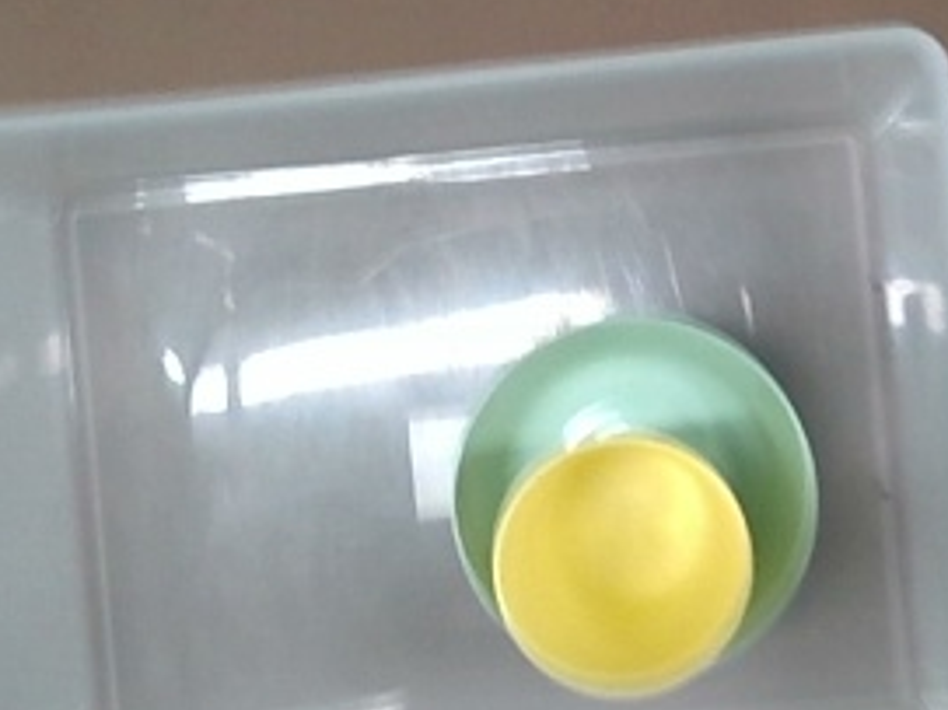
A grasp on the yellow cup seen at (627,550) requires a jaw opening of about 7.4 cm.
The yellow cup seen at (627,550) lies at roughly 39.5 cm from the camera.
